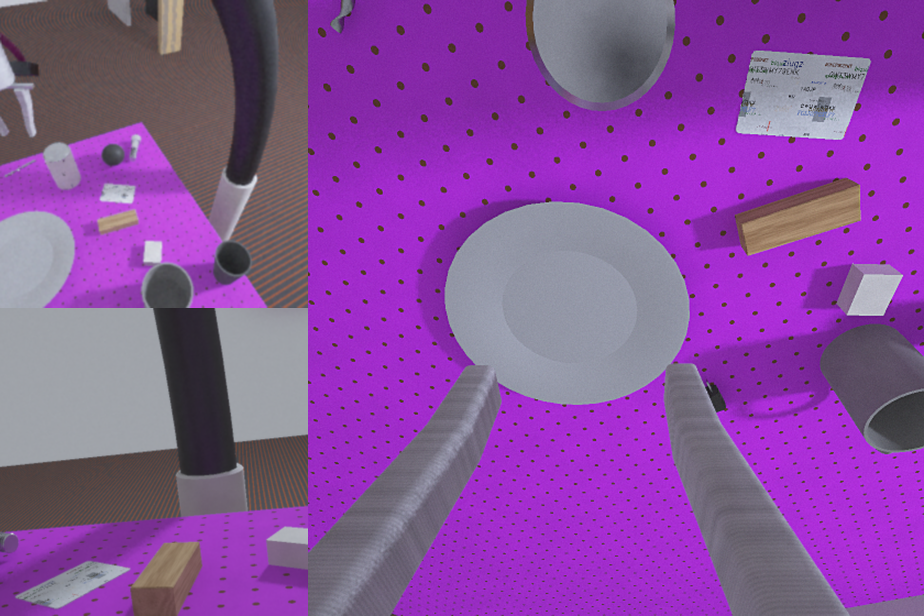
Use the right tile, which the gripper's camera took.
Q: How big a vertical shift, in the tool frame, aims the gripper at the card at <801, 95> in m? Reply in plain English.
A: In the wrist view, the vertical jog that puts the tool tip in line with the card at <801, 95> is 0.062 m up.
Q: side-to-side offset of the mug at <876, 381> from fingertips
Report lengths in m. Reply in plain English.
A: Seen from the wrist camera, the mug at <876, 381> is offset from the fingertips by 0.248 m to the right.
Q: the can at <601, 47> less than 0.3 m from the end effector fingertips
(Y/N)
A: Y
